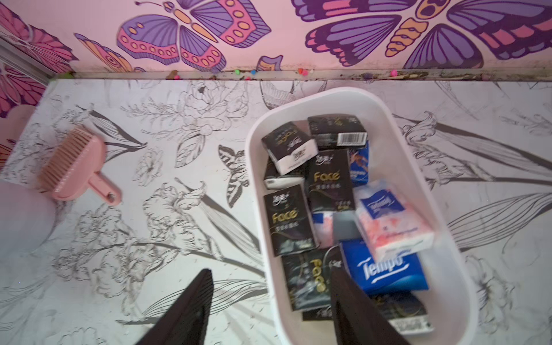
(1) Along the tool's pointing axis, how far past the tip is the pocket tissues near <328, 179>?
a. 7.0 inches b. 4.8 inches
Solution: b
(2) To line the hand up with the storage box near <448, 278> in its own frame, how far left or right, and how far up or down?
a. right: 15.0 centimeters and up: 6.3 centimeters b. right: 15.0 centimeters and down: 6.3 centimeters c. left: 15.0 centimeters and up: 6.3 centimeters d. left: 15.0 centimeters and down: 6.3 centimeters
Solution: b
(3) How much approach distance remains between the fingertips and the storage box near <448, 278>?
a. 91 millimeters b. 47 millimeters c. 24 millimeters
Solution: b
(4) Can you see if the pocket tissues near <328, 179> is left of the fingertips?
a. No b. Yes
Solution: a
